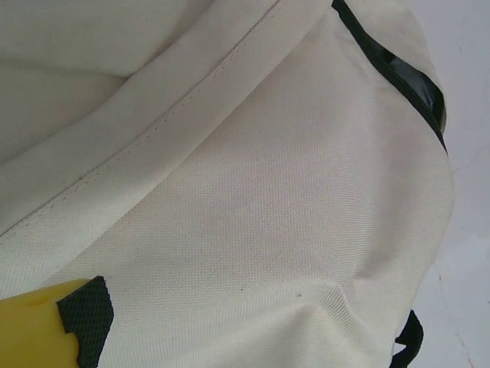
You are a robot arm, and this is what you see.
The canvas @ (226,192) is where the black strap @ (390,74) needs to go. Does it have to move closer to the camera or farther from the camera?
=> closer
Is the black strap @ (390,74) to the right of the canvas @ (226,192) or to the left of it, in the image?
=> right
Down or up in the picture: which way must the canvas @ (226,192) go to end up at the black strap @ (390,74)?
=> up
